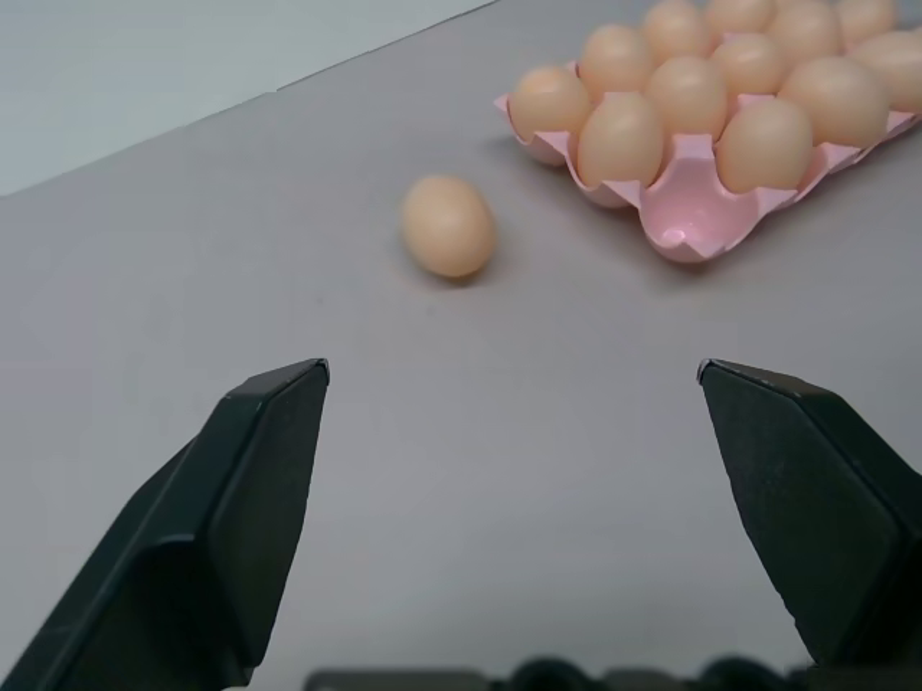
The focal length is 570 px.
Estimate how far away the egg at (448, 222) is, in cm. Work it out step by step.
True size ~ 3.9 cm
Endpoints: (448, 177), (448, 277)
Size in the image = 277 - 177 = 100 px
Depth = focal length * true size / size in the image = 570 * 3.9 / 100 = 22.2 cm
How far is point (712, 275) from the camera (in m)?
0.242
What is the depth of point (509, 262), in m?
0.248
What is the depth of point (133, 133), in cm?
31.1
